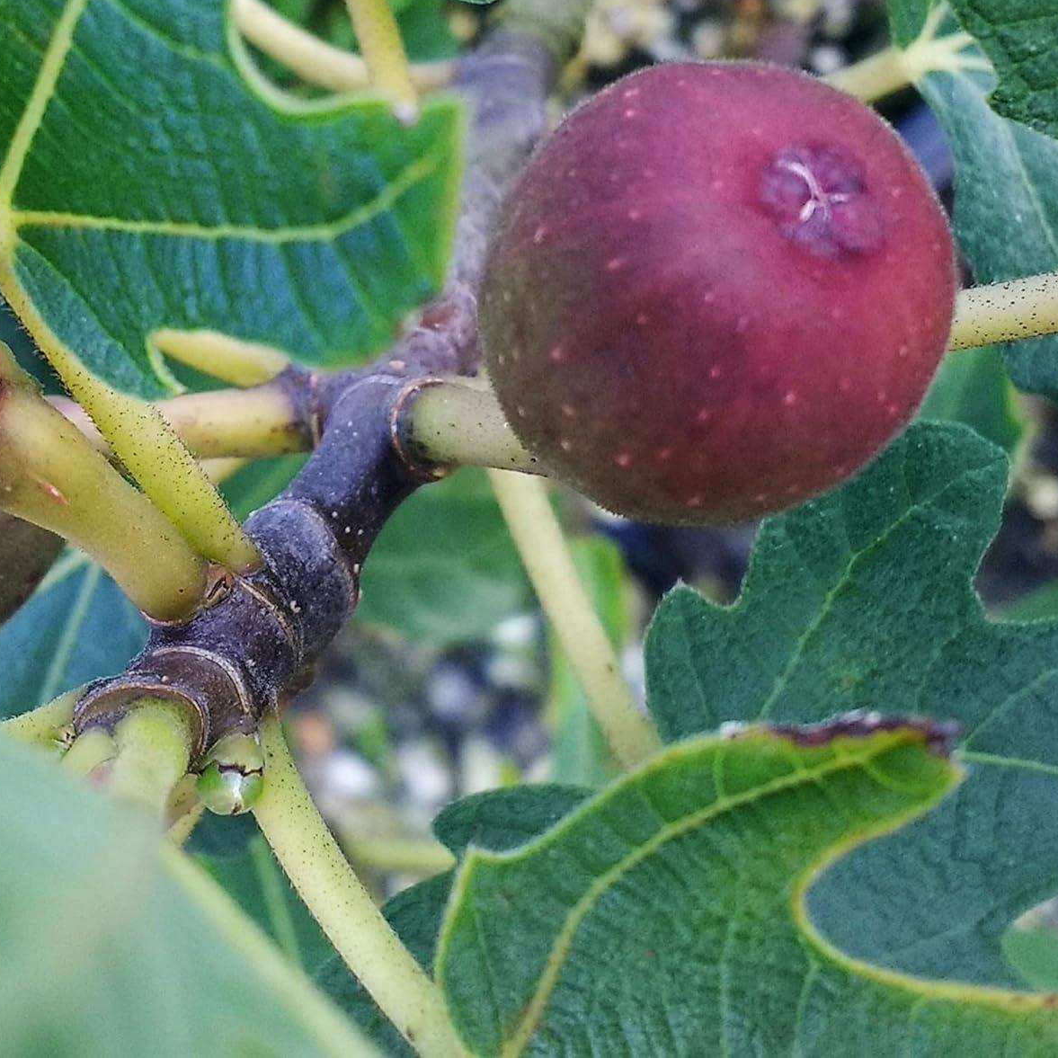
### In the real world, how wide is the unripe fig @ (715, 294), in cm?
3.6 centimeters.

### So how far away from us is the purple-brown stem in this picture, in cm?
22.5 centimeters.

